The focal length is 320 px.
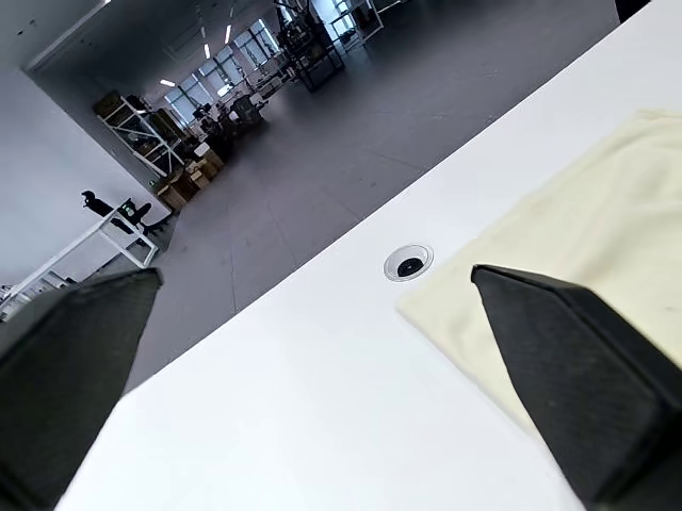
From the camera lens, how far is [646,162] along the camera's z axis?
13.31 inches

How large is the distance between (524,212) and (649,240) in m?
0.129

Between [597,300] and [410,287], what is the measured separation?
1.119 ft

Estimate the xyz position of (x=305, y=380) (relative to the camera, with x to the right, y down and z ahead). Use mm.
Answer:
(-44, 131, 384)

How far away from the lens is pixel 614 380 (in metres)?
0.050

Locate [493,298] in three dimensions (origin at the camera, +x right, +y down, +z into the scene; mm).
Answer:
(42, 8, 89)

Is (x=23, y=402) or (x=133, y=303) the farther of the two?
(x=133, y=303)

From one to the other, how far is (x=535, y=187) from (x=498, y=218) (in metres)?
0.063

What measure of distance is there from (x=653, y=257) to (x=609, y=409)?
30.1 cm

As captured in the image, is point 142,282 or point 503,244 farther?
point 503,244

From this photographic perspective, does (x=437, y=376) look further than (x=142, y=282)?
Yes

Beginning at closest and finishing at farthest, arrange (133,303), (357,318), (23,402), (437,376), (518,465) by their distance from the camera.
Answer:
(23,402), (133,303), (518,465), (437,376), (357,318)

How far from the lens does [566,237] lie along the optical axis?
0.327 meters

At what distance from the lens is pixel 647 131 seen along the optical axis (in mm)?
371

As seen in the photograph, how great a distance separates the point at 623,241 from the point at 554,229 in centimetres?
6.3

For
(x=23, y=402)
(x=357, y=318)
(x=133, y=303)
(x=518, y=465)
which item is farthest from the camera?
(x=357, y=318)

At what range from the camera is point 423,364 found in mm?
309

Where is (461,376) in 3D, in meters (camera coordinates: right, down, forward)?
(0.104, 0.091, 0.279)

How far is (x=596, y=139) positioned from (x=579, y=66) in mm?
253

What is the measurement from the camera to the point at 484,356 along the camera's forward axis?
0.280 metres

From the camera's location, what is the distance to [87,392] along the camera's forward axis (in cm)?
6.7

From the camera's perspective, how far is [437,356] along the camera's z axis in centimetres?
30.8

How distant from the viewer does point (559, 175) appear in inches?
15.78
